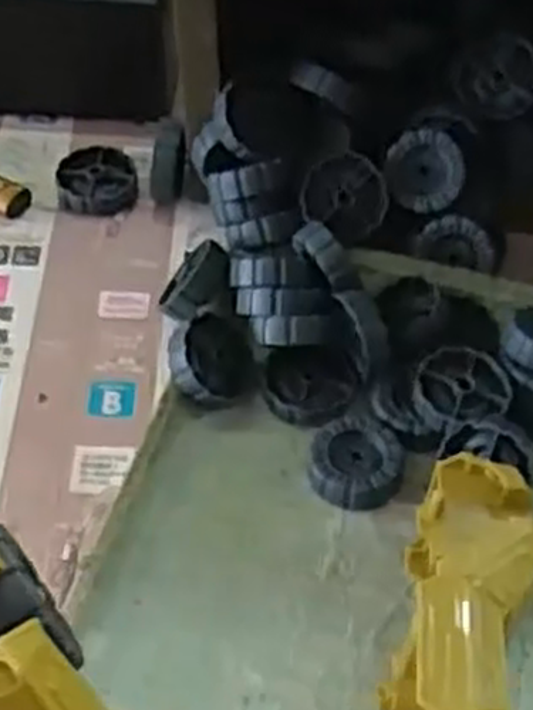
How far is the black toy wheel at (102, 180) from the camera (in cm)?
54.3
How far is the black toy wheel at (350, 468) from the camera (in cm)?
44.6
